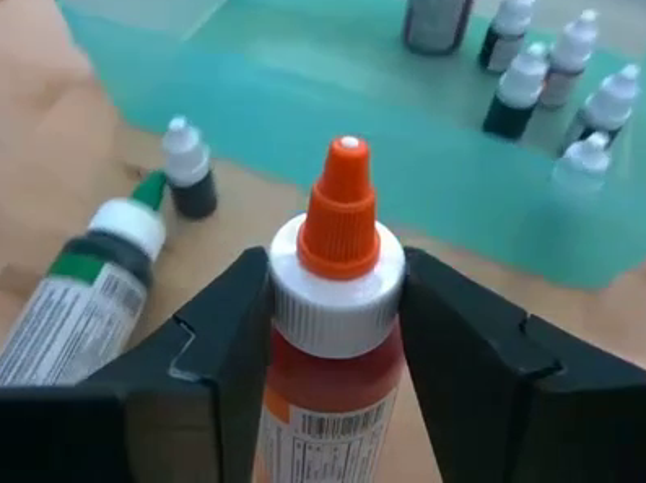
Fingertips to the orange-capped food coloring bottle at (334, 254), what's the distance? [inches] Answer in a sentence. The orange-capped food coloring bottle at (334, 254) is located 0.7 in from the end effector's fingertips.
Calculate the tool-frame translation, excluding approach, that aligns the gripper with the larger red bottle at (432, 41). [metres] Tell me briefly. Move 0.063 m to the right and 0.030 m up.
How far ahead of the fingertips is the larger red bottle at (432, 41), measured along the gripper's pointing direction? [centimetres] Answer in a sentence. To be level with the larger red bottle at (432, 41), the gripper must still advance 20.3 cm.
